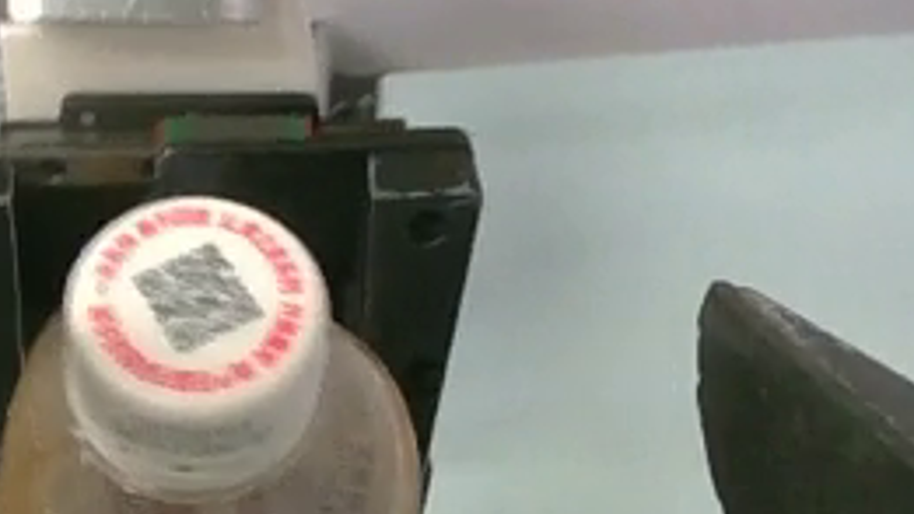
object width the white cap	1.2 inches
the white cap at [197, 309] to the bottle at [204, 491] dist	0.9 inches
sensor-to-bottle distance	6.4 inches
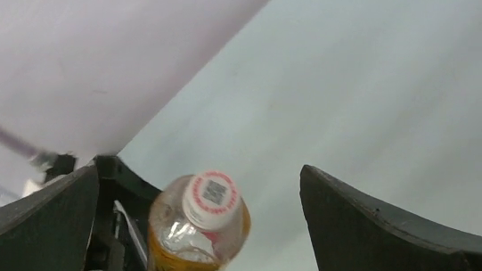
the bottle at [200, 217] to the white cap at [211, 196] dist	0.6 inches
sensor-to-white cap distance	7.6 inches
